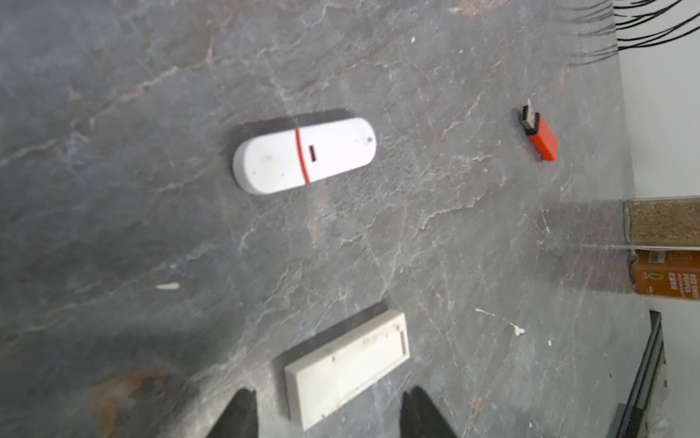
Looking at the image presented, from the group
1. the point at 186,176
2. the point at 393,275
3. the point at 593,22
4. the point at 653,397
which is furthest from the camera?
the point at 653,397

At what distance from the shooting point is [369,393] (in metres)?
0.155

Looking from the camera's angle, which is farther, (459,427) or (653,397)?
(653,397)

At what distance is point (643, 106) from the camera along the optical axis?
21.60 inches

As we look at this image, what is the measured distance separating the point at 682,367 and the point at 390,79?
0.705m

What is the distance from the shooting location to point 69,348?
0.275 feet

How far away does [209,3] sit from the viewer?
0.350 feet

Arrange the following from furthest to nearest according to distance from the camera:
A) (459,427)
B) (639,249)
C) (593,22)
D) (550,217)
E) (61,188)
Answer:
1. (639,249)
2. (593,22)
3. (550,217)
4. (459,427)
5. (61,188)

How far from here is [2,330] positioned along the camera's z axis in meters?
0.075

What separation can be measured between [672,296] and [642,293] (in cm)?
2.7

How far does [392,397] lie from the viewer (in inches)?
6.49

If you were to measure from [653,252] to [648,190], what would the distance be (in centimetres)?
13.4

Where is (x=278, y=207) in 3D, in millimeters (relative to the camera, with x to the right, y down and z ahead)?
(-24, -4, 124)

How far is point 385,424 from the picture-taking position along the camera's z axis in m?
0.161

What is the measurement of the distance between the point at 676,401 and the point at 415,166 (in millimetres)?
709

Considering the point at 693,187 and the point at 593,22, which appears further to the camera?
the point at 693,187

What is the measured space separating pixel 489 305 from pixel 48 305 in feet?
0.685

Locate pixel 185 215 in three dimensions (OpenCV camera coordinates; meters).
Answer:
(-0.046, -0.001, 0.102)

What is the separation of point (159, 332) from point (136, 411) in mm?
18

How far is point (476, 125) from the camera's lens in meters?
0.222

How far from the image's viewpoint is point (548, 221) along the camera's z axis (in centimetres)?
29.8

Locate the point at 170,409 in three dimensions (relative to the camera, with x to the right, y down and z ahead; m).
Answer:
(-0.047, 0.046, 0.100)

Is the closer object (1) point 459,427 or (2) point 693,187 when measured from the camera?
(1) point 459,427
